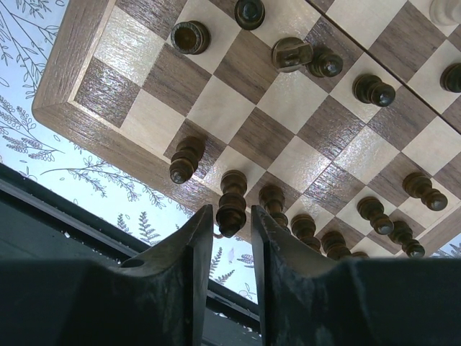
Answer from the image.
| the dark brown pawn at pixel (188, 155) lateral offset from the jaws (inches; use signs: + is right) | -1 |
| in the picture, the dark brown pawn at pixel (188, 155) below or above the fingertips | above |
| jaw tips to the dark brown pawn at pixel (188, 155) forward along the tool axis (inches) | 1 |
